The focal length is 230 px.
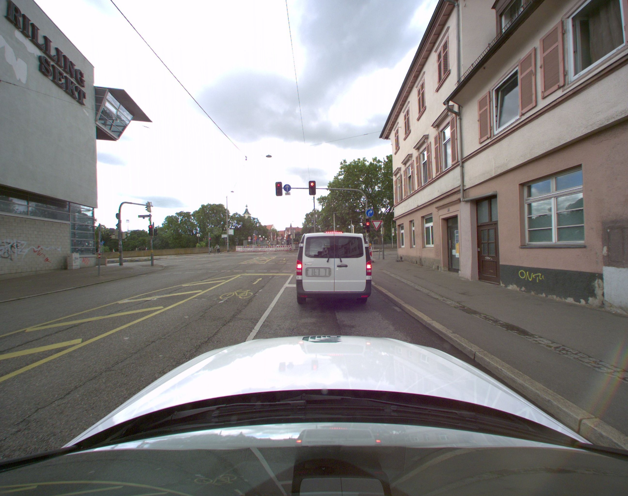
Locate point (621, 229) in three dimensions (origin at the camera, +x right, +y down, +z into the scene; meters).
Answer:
(5.87, -0.32, 4.54)

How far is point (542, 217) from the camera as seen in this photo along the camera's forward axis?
6.33m

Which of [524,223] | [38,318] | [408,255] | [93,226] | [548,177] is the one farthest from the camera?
[93,226]

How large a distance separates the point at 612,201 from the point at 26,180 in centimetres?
2332

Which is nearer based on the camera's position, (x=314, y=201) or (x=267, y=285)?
(x=267, y=285)

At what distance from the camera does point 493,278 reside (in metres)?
8.28

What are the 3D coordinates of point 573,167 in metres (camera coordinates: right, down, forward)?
(5.95, -1.82, 5.48)

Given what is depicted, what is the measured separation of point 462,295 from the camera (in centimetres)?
670

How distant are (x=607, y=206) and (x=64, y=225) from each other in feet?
86.6

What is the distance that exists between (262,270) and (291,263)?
4455mm

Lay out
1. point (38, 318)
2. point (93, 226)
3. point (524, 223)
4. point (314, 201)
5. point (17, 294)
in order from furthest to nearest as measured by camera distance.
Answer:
point (314, 201), point (93, 226), point (17, 294), point (524, 223), point (38, 318)

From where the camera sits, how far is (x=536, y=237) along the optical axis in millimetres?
6515

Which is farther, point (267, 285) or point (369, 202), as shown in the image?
point (369, 202)

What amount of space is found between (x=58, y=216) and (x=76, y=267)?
3.58m

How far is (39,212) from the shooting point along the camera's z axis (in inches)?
574

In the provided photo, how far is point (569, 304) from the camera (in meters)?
5.34

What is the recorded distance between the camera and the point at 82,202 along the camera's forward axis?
16744mm

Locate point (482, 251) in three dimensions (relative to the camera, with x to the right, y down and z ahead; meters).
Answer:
(6.16, 0.17, 8.82)

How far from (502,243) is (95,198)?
2546cm

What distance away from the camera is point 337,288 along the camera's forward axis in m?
5.53

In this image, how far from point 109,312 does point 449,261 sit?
1266 centimetres

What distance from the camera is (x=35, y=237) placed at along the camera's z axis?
1437 centimetres
